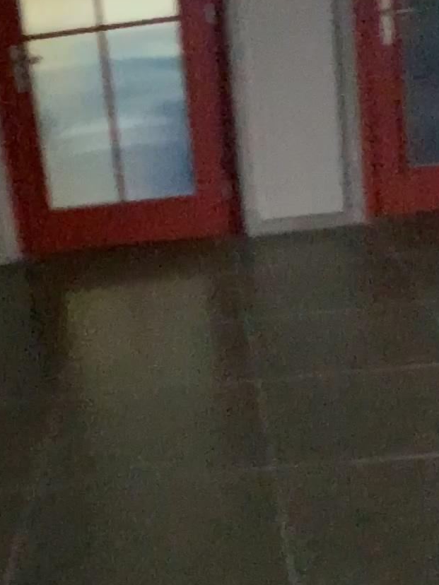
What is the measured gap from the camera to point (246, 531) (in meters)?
2.87

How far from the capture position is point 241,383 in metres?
3.81

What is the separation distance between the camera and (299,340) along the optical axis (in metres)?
4.14

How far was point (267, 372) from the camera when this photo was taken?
12.7ft

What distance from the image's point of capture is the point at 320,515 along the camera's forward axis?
2.91 meters

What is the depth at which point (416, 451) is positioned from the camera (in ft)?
10.5

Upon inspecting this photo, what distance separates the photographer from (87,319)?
4.61 meters
